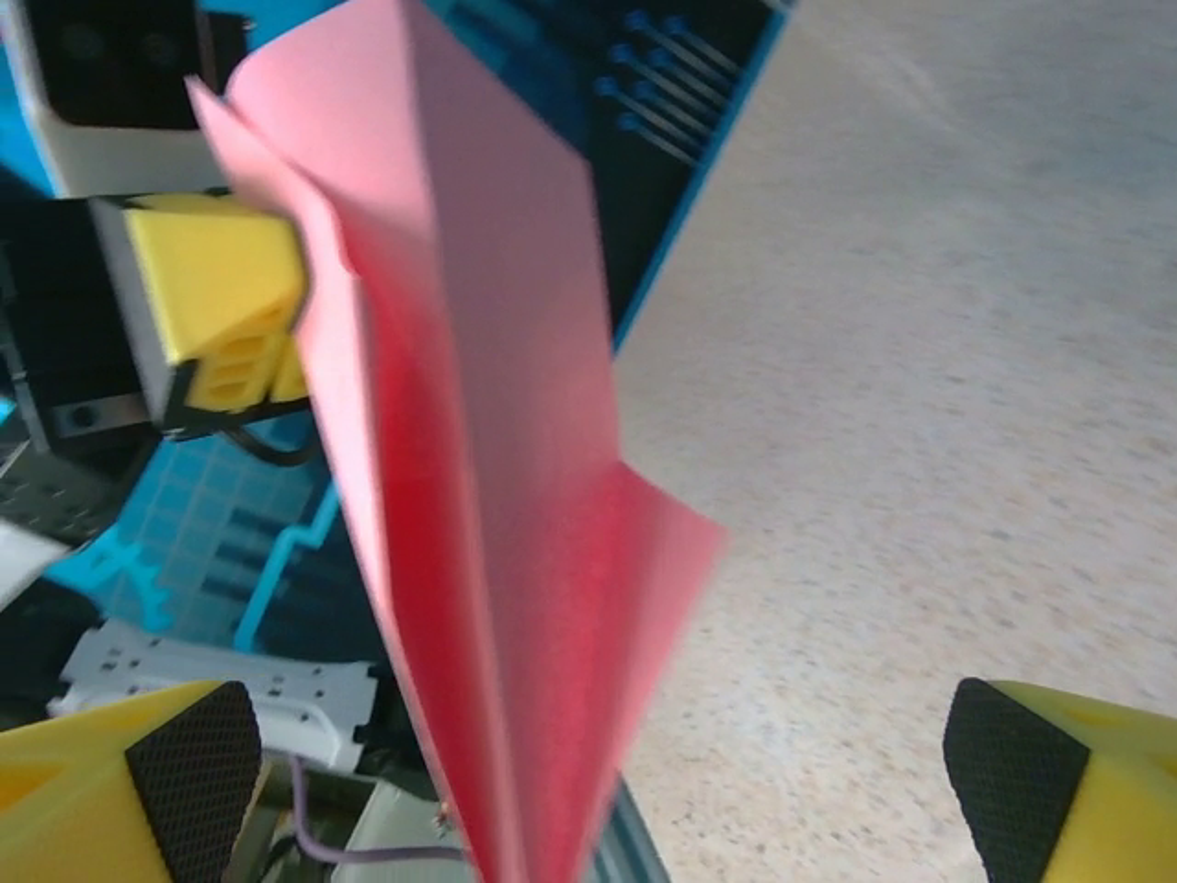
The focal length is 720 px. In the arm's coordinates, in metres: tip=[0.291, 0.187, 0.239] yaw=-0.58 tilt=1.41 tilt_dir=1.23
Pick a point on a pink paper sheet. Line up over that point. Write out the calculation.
Pink paper sheet: at (534, 578)
Spot straight below the gripper: right of the image
Gap right in the image: about -0.037 m
Gap up in the image: about 0.050 m
Image right, in the arm's axes = (cos(yaw), sin(yaw)) = (cos(-0.58), sin(-0.58)) = (0.836, -0.548)
Image up, in the arm's axes = (-sin(yaw), cos(yaw)) = (0.548, 0.836)
Move = gap right * image right + gap up * image up = -0.037 * (0.836, -0.548) + 0.050 * (0.548, 0.836) = (-0.004, 0.062) m
New position = tip + move = (0.291, 0.187) + (-0.004, 0.062) = (0.287, 0.249) m
Length of the move = sqrt((-0.004)^2 + 0.062^2) = 0.062 m
Lined up before the move (within 0.02 m)? 0.062 >= 0.02, so no
